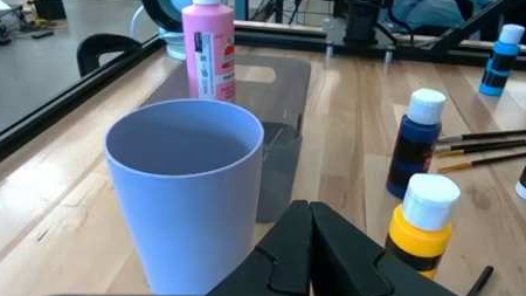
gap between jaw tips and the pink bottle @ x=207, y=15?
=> 29.3 cm
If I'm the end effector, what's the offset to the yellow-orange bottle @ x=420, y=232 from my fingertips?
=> right 7.0 cm / down 5.3 cm / forward 8.7 cm
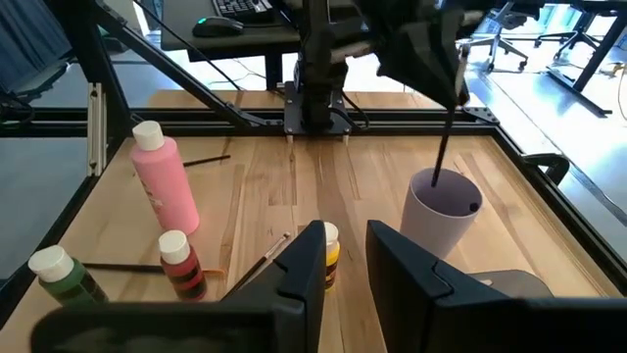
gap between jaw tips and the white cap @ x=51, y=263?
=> 31.0 cm
